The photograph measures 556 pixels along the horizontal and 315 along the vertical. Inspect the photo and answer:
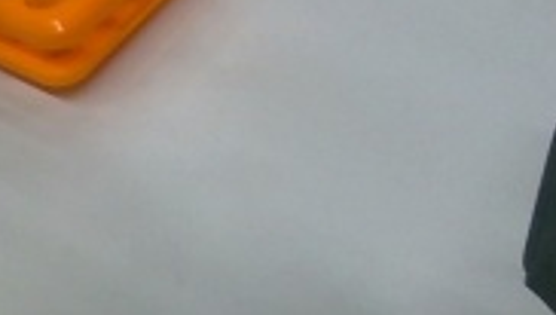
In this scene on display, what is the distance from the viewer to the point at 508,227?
0.260 m

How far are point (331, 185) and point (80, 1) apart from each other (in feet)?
0.407

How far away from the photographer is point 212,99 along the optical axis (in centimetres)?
29.4

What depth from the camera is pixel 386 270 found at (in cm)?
24.6

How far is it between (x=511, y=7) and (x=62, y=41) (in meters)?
0.212

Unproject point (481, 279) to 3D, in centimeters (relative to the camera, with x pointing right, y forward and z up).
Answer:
(6.6, 24.6, -4.0)

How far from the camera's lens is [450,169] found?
0.275m

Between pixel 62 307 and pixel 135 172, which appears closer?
pixel 62 307

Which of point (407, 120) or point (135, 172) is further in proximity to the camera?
point (407, 120)

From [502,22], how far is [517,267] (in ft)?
0.427

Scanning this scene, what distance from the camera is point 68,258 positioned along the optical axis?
24.0 cm

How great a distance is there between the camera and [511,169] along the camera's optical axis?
277 millimetres

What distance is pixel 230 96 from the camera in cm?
29.6

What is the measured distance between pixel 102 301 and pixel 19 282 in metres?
0.032

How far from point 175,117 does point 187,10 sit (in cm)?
7.3

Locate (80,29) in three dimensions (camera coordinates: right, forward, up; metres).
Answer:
(-0.080, 0.260, 0.052)

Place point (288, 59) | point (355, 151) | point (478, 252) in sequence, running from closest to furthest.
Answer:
point (478, 252) < point (355, 151) < point (288, 59)

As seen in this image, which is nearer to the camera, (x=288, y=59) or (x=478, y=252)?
(x=478, y=252)

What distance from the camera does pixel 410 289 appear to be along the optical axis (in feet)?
0.795

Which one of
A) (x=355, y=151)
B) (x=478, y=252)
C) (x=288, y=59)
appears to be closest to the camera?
(x=478, y=252)

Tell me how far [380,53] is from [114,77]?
12.2 centimetres

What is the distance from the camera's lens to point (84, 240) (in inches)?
9.66

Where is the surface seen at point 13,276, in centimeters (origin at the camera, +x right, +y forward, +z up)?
(-9.6, 23.3, -4.4)
